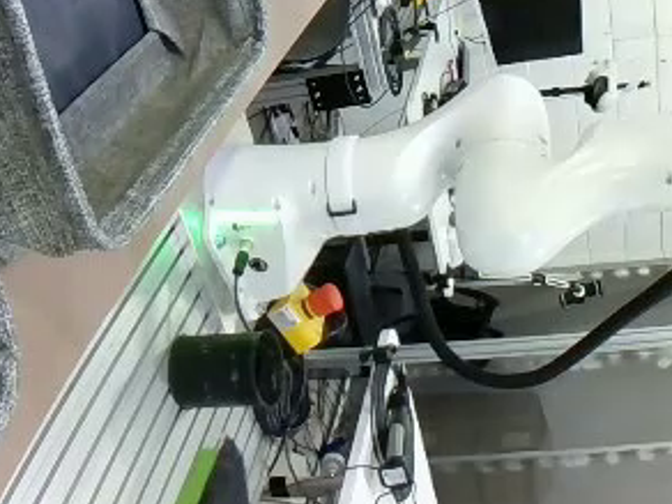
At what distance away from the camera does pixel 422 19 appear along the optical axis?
2.323 meters

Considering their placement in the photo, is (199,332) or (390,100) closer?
(199,332)

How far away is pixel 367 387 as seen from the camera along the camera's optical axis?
123.9 cm

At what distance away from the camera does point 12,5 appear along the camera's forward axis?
0.289 m

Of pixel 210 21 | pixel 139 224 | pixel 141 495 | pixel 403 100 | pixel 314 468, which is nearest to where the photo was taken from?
pixel 139 224

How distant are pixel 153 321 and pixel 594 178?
1.535 feet

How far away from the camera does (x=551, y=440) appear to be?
3.394 meters

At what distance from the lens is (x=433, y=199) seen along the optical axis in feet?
2.972

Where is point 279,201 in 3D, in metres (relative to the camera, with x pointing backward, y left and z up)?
(-0.927, 0.063, 0.056)

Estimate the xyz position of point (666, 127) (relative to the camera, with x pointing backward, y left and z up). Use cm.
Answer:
(-78.1, -32.8, 12.5)

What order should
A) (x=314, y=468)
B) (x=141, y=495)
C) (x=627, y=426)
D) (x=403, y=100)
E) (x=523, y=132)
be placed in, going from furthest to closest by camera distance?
(x=627, y=426) → (x=403, y=100) → (x=314, y=468) → (x=523, y=132) → (x=141, y=495)

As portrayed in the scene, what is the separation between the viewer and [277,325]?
1067 millimetres

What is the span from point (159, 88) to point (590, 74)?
3156 millimetres

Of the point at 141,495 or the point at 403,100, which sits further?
the point at 403,100

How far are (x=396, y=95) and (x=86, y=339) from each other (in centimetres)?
175.3

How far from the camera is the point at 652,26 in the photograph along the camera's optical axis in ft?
10.995

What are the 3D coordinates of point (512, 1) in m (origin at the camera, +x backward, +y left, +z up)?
(-2.738, -0.595, 0.866)

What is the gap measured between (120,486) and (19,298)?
37.8cm

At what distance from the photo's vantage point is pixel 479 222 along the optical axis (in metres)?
0.829

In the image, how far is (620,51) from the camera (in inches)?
135.71

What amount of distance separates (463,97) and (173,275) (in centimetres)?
37.5

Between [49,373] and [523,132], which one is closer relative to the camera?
[49,373]

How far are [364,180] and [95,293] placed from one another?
468mm
